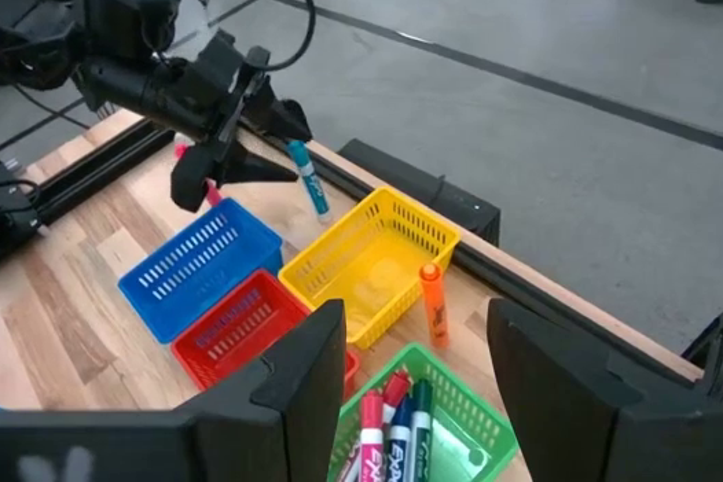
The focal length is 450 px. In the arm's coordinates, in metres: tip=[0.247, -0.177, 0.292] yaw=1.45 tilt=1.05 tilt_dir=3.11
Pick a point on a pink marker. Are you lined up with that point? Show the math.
Pink marker: at (397, 385)
Spot straight below the gripper: below the image
Offset right in the image ~ -0.029 m
Offset up in the image ~ 0.077 m
Image right, in the arm's axes = (cos(yaw), sin(yaw)) = (cos(1.45), sin(1.45)) = (0.121, 0.993)
Image up, in the arm's axes = (-sin(yaw), cos(yaw)) = (-0.993, 0.121)
Move = offset right * image right + offset up * image up = -0.029 * (0.121, 0.993) + 0.077 * (-0.993, 0.121) = (-0.080, -0.019) m
Goal = tip + move = (0.247, -0.177) + (-0.080, -0.019) = (0.167, -0.196) m
Length of the move = sqrt((-0.080)**2 + (-0.019)**2) = 0.082 m
Lined up (within 0.02 m)? 0.082 >= 0.02, so no
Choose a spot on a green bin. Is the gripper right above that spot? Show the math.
Green bin: at (474, 448)
Spot straight below the gripper: below the image
Offset right in the image ~ 0.027 m
Offset up in the image ~ 0.040 m
Image right, in the arm's axes = (cos(yaw), sin(yaw)) = (cos(1.45), sin(1.45)) = (0.121, 0.993)
Image up, in the arm's axes = (-sin(yaw), cos(yaw)) = (-0.993, 0.121)
Move = offset right * image right + offset up * image up = 0.027 * (0.121, 0.993) + 0.040 * (-0.993, 0.121) = (-0.036, 0.032) m
Goal = tip + move = (0.247, -0.177) + (-0.036, 0.032) = (0.211, -0.145) m
Length of the move = sqrt((-0.036)**2 + 0.032**2) = 0.048 m
Lined up (within 0.02 m)? 0.048 >= 0.02, so no
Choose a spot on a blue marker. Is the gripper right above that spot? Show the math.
Blue marker: at (297, 150)
Spot straight below the gripper: below the image
Offset right in the image ~ -0.122 m
Offset up in the image ~ 0.310 m
Image right, in the arm's axes = (cos(yaw), sin(yaw)) = (cos(1.45), sin(1.45)) = (0.121, 0.993)
Image up, in the arm's axes = (-sin(yaw), cos(yaw)) = (-0.993, 0.121)
Move = offset right * image right + offset up * image up = -0.122 * (0.121, 0.993) + 0.310 * (-0.993, 0.121) = (-0.323, -0.084) m
Goal = tip + move = (0.247, -0.177) + (-0.323, -0.084) = (-0.076, -0.261) m
Length of the move = sqrt((-0.323)**2 + (-0.084)**2) = 0.334 m
Lined up (within 0.02 m)? 0.334 >= 0.02, so no
